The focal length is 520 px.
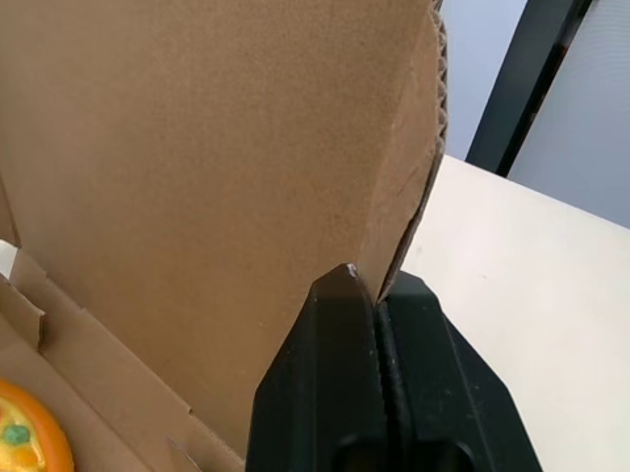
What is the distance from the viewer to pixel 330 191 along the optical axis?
0.116 m

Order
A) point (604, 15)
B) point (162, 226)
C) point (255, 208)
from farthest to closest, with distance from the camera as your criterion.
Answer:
point (604, 15) > point (162, 226) > point (255, 208)

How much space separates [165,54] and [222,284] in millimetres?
71

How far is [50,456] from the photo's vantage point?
22.0cm

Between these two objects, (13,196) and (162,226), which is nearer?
(162,226)

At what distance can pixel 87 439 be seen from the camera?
0.804 ft

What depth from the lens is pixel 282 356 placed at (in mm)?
71

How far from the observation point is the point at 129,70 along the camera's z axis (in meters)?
0.145

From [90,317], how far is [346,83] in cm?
20.5

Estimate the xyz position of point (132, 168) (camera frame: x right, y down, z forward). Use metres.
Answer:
(-0.060, -0.022, 0.168)

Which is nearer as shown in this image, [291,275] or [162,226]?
[291,275]

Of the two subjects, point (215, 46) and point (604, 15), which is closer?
point (215, 46)

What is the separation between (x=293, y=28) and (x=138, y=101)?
6.5cm

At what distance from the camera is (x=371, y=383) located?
0.206ft

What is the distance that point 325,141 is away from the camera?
4.37 inches

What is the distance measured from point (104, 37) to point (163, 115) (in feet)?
0.093

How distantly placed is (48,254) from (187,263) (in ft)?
0.402

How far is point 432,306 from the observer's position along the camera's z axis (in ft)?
0.245

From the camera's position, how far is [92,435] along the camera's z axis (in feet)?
0.810

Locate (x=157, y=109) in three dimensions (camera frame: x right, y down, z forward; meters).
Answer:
(-0.045, -0.036, 0.145)

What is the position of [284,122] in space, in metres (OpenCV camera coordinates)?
(-0.007, -0.026, 0.117)

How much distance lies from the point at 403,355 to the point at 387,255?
16mm

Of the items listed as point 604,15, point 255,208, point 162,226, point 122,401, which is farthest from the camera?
point 604,15
